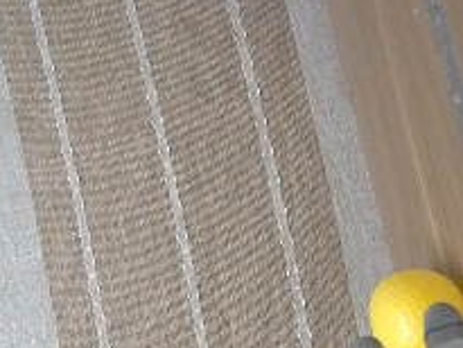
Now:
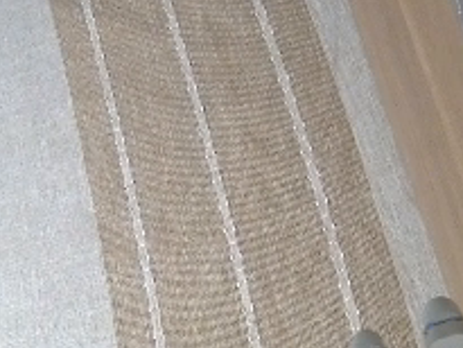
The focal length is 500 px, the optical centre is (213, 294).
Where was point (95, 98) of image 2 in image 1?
out of view
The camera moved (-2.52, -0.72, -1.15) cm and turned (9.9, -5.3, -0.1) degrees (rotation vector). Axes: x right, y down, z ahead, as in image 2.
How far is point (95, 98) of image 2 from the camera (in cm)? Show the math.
In image 1: out of view, so can't triangulate
Depth ≈ 65.6 cm
